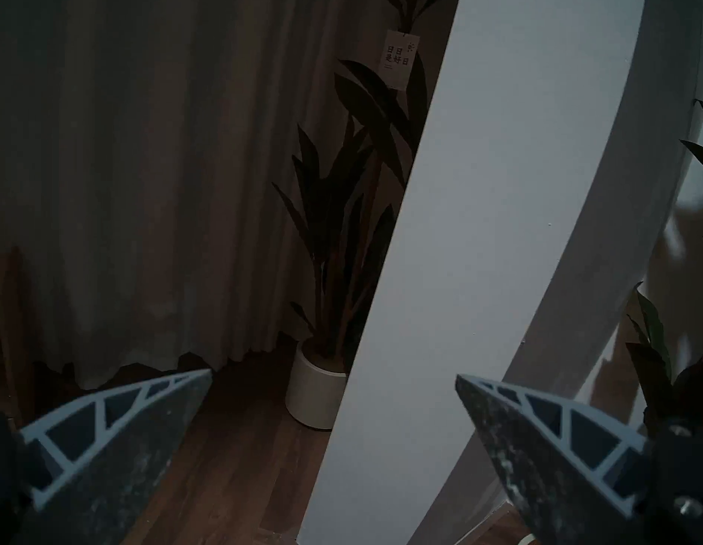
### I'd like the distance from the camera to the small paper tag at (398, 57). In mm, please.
From the viewpoint of this photo, the small paper tag at (398, 57) is 815 millimetres away.

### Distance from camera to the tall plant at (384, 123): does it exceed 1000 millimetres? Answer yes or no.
No

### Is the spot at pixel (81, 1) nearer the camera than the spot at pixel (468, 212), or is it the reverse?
Comparing the spot at pixel (81, 1) with the spot at pixel (468, 212), the nearer to the camera is the spot at pixel (468, 212).

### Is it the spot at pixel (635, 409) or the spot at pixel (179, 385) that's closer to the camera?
Comparing how far the spot at pixel (635, 409) and the spot at pixel (179, 385) are from the camera, the nearer is the spot at pixel (179, 385).

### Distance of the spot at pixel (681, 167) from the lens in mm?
The distance from the camera to the spot at pixel (681, 167) is 601 millimetres.

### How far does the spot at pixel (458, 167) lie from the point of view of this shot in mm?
From the lens, the spot at pixel (458, 167) is about 404 millimetres away.

